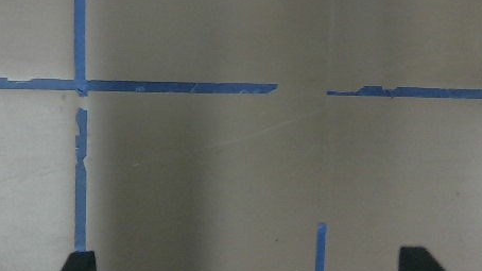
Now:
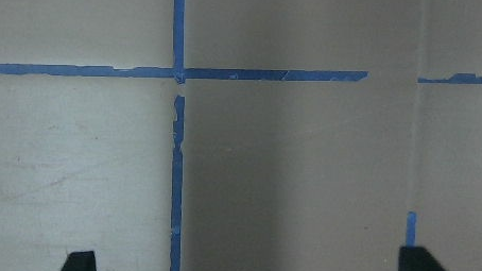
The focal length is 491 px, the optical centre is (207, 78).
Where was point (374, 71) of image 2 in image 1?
[283, 84]
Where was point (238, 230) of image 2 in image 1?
[145, 247]
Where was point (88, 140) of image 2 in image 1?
out of view
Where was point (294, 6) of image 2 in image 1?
[203, 17]
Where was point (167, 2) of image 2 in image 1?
[68, 11]
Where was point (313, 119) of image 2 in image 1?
[222, 132]
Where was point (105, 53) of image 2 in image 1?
[0, 64]
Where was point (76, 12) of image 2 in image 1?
out of view
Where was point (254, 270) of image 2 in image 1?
out of view
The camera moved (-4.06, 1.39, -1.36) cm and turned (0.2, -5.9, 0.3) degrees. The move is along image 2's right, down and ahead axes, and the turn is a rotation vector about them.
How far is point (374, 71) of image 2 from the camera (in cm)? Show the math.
Match in image 1: (283, 84)
Lens distortion: small
Corrected for the turn = (283, 84) rotated by (-0.2, 5.9, -0.3) degrees = (336, 85)
Shift in x = 336 - 374 = -38 px
Pixels from centre = 336 - 207 = 129 px
Depth = (focal length × move right - pixels from centre × move ahead) / shift = (491 × (-4.06) - 129 × (-1.36)) / (-38) = (-1993.46 - (-175.44)) / (-38) = -1818.02 / (-38) = 47.8 cm
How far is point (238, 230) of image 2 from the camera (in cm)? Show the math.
Match in image 1: (145, 247)
Lens distortion: small
Corrected for the turn = (145, 247) rotated by (-0.2, 5.9, -0.3) degrees = (197, 248)
Shift in x = 197 - 238 = -41 px
Pixels from centre = 197 - 207 = -10 px
Depth = (focal length × move right - pixels from centre × move ahead) / shift = (491 × (-4.06) - (-10) × (-1.36)) / (-41) = (-1993.46 - 13.6) / (-41) = -2007.06 / (-41) = 49.0 cm
